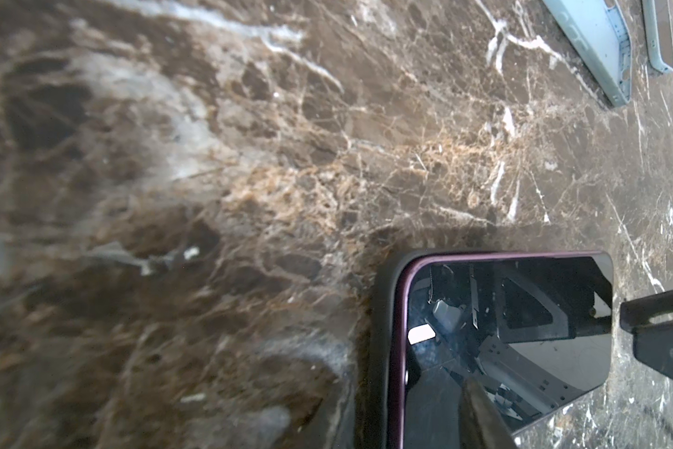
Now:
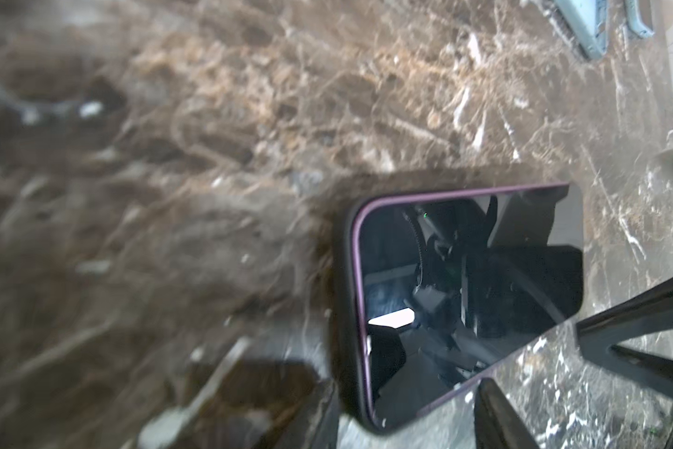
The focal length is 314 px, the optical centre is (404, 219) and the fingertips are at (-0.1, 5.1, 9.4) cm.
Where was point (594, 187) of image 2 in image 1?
[618, 235]
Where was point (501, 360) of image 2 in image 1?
[532, 424]
